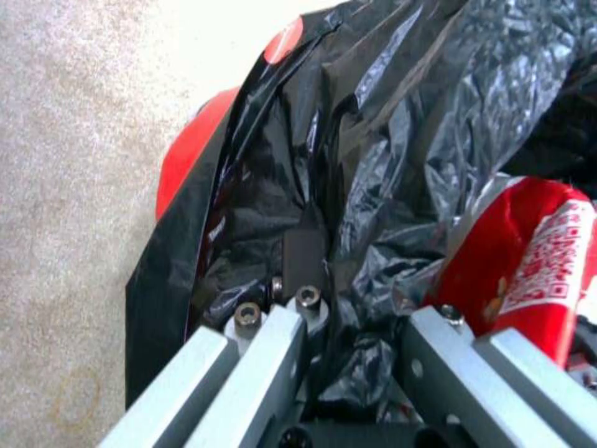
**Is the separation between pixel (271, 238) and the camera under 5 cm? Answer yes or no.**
no

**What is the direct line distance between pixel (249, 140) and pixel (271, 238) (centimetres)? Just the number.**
3.9

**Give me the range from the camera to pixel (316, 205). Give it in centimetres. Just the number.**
12.3

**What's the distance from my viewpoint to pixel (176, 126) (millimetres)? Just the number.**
473

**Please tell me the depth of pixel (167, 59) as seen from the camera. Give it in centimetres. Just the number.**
49.2

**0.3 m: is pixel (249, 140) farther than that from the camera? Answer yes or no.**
no

